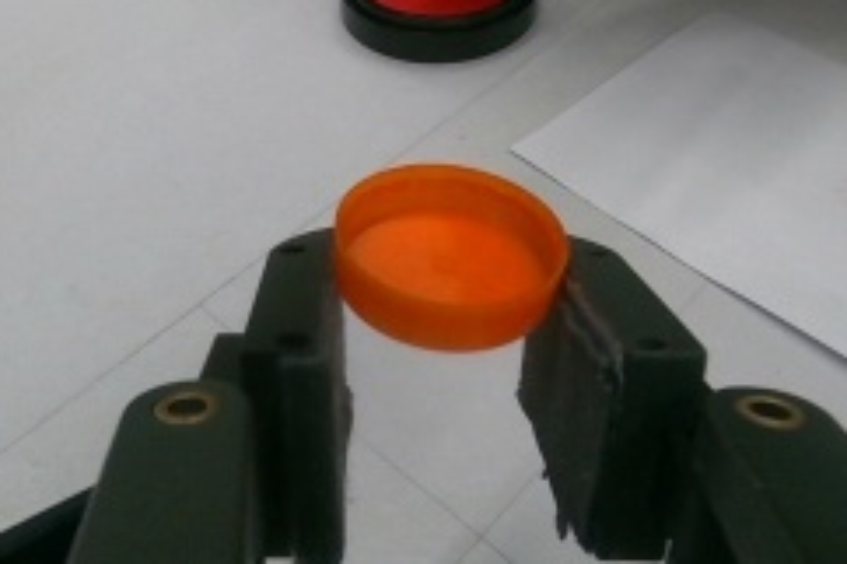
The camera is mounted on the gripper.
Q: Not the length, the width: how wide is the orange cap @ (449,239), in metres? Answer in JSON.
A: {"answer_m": 0.033}
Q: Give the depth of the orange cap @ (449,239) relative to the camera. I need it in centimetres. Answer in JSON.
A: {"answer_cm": 11.6}
